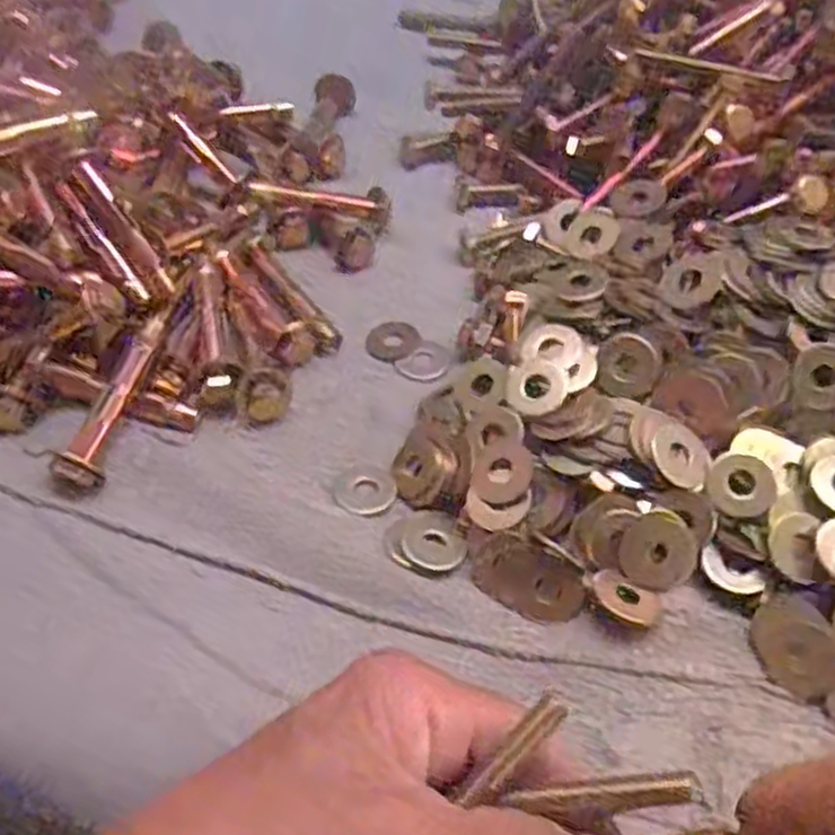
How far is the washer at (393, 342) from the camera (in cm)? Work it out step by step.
Opposite edges: (365, 341), (422, 341)
Physical span ≈ 2.2 cm
Span in the image = 422 − 365 = 57 px
Focal length ≈ 890 px
Distance = focal length × physical span / span in the image = 890 × 2.2 / 57 = 34.4 cm
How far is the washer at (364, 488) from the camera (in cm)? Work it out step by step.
Opposite edges: (331, 491), (397, 491)
Physical span ≈ 2.3 cm
Span in the image = 397 − 331 = 66 px
Distance = focal length × physical span / span in the image = 890 × 2.3 / 66 = 31.0 cm
